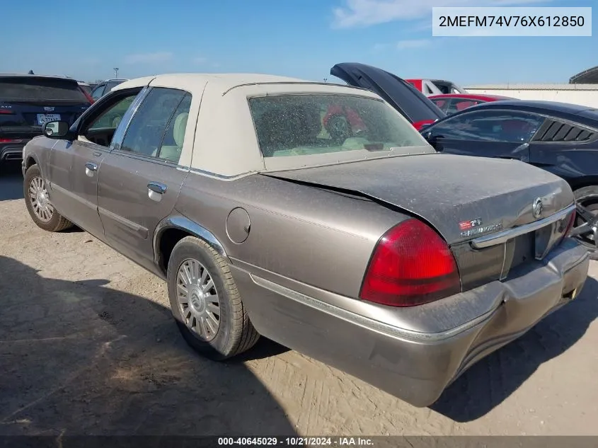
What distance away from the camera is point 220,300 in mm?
2762

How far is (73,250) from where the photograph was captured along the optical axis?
4.85m

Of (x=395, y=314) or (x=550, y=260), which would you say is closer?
(x=395, y=314)

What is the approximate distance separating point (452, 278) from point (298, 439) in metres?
1.06

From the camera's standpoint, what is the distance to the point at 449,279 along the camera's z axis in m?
2.11

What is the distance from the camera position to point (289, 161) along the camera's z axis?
2.80 m

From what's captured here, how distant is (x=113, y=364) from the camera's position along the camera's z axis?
9.67 feet

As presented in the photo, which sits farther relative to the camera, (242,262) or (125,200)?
(125,200)

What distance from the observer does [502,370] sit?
9.63 ft

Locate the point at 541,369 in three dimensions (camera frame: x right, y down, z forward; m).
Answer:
(1.43, 0.86, 2.96)

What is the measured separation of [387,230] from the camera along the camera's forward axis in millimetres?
2020

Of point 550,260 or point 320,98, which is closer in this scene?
point 550,260

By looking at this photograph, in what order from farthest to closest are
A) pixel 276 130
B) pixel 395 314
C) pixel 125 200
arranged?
pixel 125 200 > pixel 276 130 > pixel 395 314

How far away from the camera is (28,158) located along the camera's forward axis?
209 inches

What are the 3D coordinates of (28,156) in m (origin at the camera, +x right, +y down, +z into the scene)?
(-2.84, -0.71, 5.27)

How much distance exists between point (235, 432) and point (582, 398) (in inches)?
72.8

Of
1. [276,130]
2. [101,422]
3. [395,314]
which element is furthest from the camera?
[276,130]

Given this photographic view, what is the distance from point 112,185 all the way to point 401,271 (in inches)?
95.3

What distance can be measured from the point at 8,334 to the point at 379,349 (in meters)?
2.53

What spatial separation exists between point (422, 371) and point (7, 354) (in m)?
2.47

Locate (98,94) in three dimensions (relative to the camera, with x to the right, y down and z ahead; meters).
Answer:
(-5.59, -3.61, 13.99)

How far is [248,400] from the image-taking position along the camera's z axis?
8.74 ft

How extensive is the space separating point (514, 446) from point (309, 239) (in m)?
1.38
